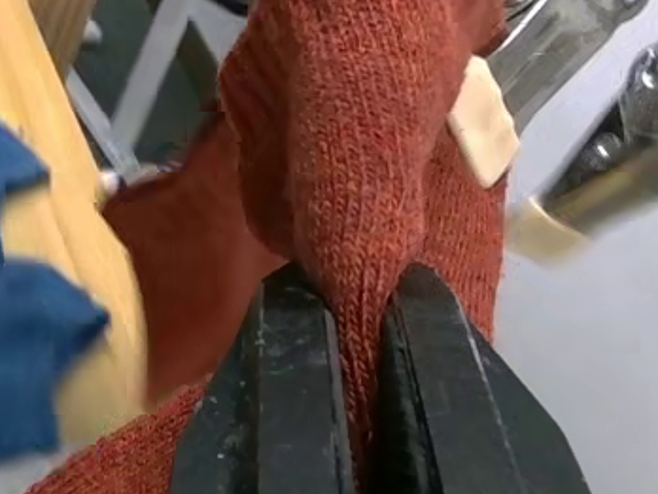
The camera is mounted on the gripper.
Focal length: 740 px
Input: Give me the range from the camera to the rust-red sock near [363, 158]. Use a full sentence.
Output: The estimated depth of the rust-red sock near [363, 158] from the camera is 8.4 cm.
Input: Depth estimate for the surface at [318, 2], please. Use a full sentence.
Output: The distance between the camera and the surface at [318, 2] comes out to 8.9 cm.
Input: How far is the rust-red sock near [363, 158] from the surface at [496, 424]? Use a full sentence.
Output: Going straight from the rust-red sock near [363, 158] to the surface at [496, 424] covers 3.2 cm.
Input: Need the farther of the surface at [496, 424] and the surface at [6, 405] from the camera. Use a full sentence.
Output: In this photo, of the surface at [496, 424] and the surface at [6, 405], the more distant one is the surface at [6, 405].
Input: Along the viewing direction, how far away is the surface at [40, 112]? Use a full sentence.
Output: The surface at [40, 112] lies at roughly 37.8 cm from the camera.
